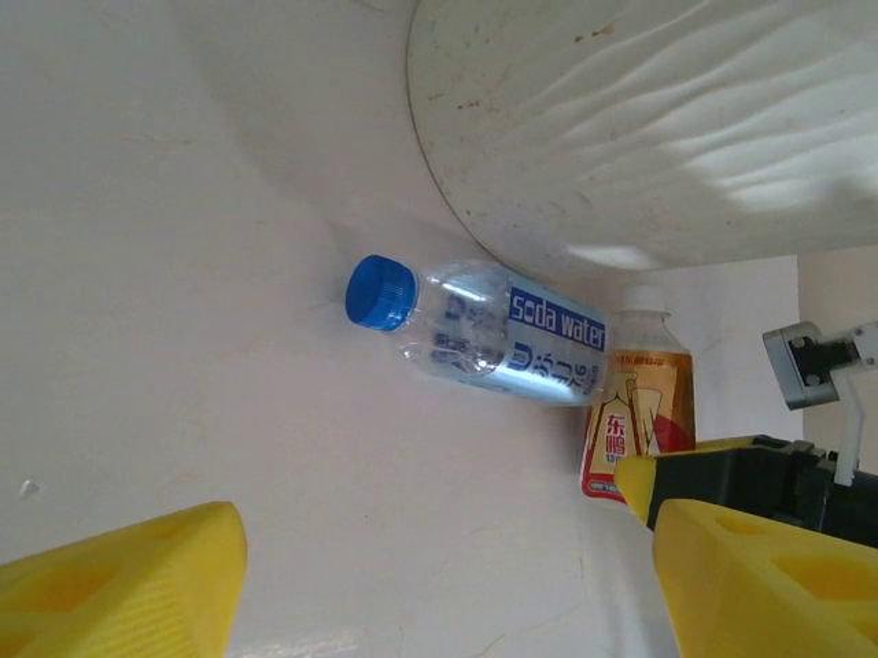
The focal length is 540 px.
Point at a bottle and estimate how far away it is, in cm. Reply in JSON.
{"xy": [471, 321], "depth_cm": 26.1}
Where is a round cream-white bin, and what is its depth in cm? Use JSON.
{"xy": [598, 133], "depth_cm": 21.9}
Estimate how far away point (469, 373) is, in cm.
26.5
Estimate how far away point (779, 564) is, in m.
0.07
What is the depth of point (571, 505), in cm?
35.2
